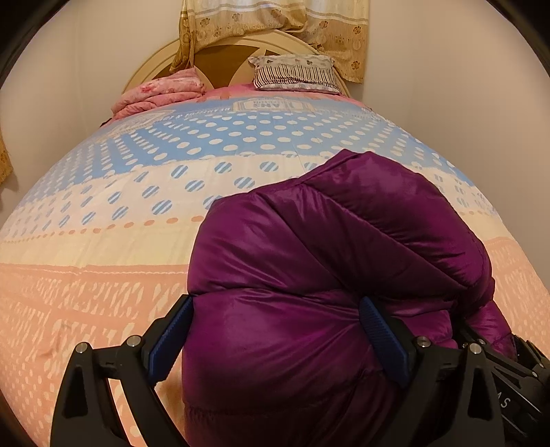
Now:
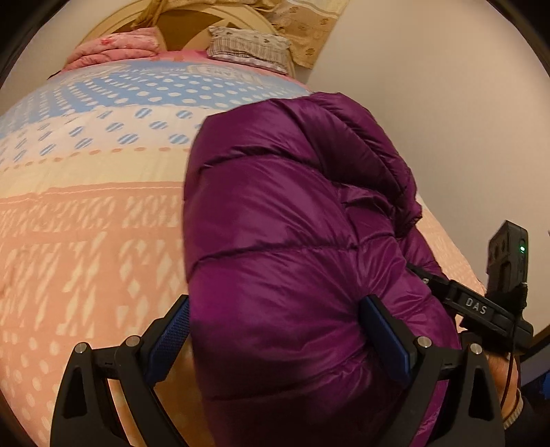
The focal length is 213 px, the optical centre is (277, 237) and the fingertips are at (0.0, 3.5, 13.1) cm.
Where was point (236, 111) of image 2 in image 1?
[226, 209]
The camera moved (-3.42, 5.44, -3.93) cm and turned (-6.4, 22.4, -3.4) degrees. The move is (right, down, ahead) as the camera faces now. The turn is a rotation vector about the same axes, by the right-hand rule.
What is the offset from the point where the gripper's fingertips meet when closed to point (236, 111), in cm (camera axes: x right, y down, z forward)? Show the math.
Same point in image 1: (226, 209)
Lens distortion: significant, but it mostly cancels in the depth
Without the rotation = (226, 209) rotated by (6.4, -22.4, 3.4) degrees = (123, 169)
Disparity in x = 123 − 236 = -113 px
Pixels from centre = 123 − 277 = -154 px
Depth = (focal length × move right − pixels from centre × move ahead) / disparity = (213 × (-3.42) − (-154) × (-3.93)) / (-113) = (-728.46 − 605.22) / (-113) = -1333.68 / (-113) = 11.8 cm
Right of the camera ≈ -2.6 cm
Down from the camera ≈ -8.1 cm
Offset = (right, down, depth) − fingertips = (-2.6, -8.1, 11.8) − (0.0, 3.5, 13.1) = (-2.6, -11.6, -1.3) cm
Would the fingertips close on that exact spot? no
